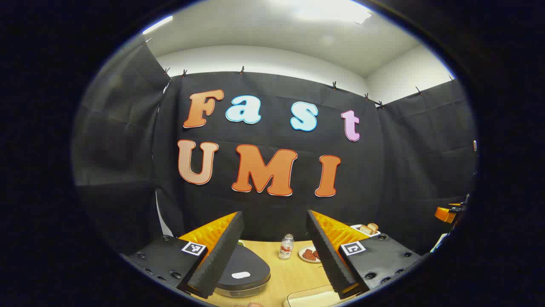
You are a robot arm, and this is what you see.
Q: I'd like the distance from the camera to the small bottle @ (x=286, y=247).
A: 20.5 in
Q: I'd like the distance from the camera to the spot at pixel (x=250, y=82).
A: 33.2 in
Q: I'd like the distance from the camera to the spot at pixel (x=375, y=161).
A: 31.0 in
Q: I'd like the distance from the camera to the spot at pixel (x=250, y=77).
A: 33.4 in
Q: I'd like the distance from the camera to the spot at pixel (x=172, y=173).
A: 30.8 in
Q: I'd like the distance from the camera to the spot at pixel (x=182, y=151).
A: 30.5 in
Q: Could you estimate how much farther the spot at pixel (x=377, y=85) is from the camera than the spot at pixel (x=204, y=111)?
A: 7.7 in
